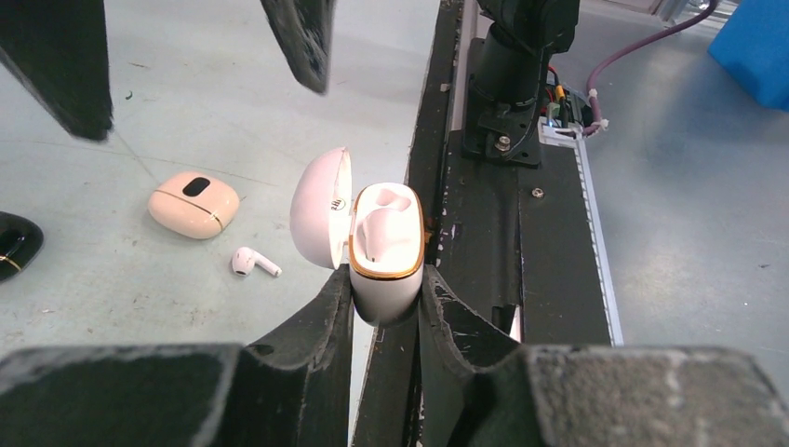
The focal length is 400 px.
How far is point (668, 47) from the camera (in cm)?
53.2
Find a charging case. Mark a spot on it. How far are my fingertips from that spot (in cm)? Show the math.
Where the fingertips would meet: pixel (390, 272), depth ≈ 14.9 cm
Charging case: pixel (376, 225), depth ≈ 11.4 cm
Ahead = object depth − fingertip depth = 11.4 − 14.9 = -3.5 cm
Right of the fingertips ≈ -0.4 cm
Down from the fingertips ≈ -1.7 cm
Distance = √(ahead² + right² + down²) = √((-3.5)² + (-0.4)² + (-1.7)²) = 3.9 cm
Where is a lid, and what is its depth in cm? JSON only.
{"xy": [321, 197], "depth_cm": 11.0}
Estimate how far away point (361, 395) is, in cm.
22.5
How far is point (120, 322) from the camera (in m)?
0.231
